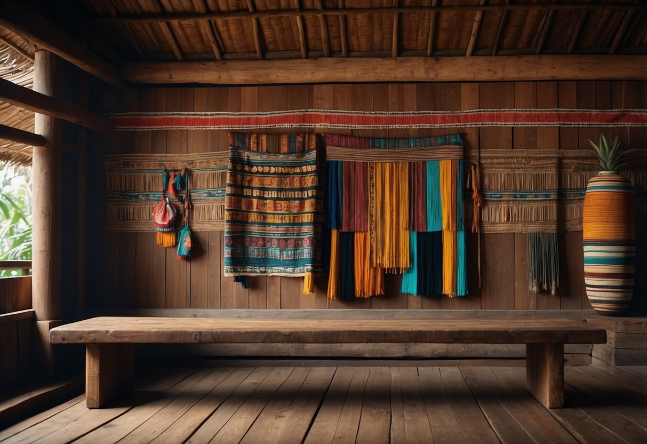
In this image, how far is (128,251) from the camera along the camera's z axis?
4.32 meters

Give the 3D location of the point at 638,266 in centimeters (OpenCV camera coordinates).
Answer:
(252, 35, 409)

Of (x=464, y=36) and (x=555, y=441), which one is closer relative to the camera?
(x=555, y=441)

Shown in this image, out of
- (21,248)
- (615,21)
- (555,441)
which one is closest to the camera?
(555,441)

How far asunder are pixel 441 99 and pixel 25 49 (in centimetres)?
314

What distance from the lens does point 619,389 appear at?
3277mm

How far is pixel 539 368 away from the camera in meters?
3.08

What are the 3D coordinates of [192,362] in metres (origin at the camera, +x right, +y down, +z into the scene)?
(-1.06, 1.14, 4.15)

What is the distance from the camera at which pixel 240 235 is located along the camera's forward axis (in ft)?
13.7

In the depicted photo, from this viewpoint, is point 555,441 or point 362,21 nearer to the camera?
point 555,441

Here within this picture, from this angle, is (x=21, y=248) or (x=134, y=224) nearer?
(x=134, y=224)

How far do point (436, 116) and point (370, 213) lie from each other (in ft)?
3.16

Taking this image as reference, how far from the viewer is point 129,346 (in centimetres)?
333

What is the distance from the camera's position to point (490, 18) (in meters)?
3.88

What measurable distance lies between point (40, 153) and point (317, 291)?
226 centimetres

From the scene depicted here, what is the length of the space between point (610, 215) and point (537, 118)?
0.95 m

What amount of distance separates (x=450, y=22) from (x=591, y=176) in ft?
5.48

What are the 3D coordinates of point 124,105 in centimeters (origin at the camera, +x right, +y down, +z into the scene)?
(-170, -100, 437)

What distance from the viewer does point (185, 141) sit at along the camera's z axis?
14.2ft

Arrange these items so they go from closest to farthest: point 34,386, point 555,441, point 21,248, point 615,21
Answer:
1. point 555,441
2. point 34,386
3. point 615,21
4. point 21,248

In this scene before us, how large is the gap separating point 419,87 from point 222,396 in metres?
2.81

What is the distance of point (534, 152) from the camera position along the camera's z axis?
412 cm

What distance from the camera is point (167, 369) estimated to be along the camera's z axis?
4098mm
